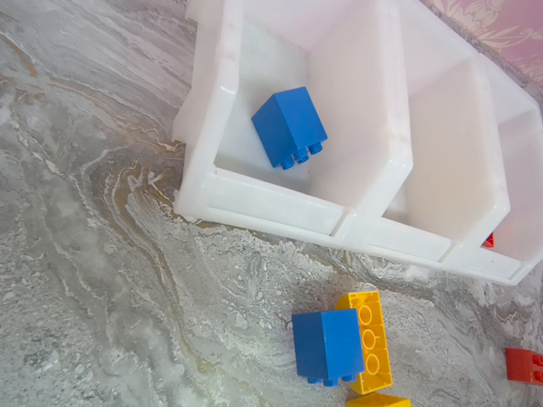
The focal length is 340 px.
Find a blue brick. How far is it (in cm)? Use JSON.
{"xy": [324, 332], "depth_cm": 21.0}
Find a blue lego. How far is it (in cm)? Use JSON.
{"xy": [288, 122], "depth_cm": 22.5}
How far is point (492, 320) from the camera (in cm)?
37.8
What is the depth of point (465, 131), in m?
0.292
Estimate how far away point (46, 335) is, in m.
0.161
